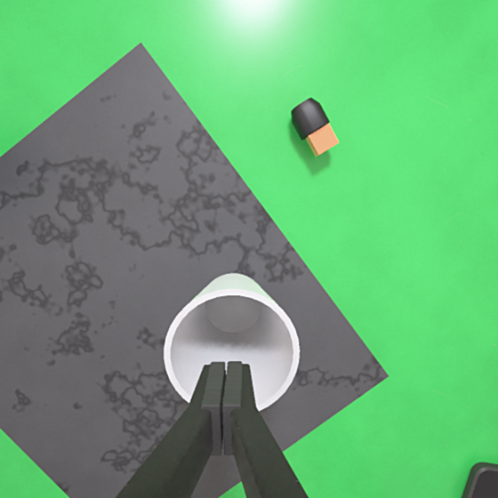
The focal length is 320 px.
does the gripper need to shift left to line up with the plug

No.

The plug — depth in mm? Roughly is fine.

203 mm.

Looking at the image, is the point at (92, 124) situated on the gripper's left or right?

Left.

